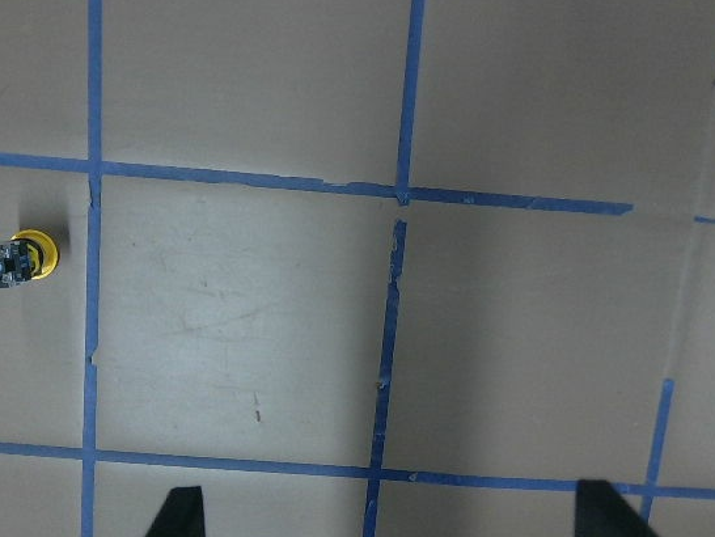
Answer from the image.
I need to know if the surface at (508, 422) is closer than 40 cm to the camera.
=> No.
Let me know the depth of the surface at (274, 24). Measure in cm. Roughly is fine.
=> 46 cm.
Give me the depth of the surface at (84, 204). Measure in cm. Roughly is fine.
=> 47 cm.
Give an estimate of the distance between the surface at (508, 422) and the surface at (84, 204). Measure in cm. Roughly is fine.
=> 39 cm.
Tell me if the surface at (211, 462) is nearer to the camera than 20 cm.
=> No.
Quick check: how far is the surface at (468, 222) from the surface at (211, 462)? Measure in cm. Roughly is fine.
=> 29 cm.
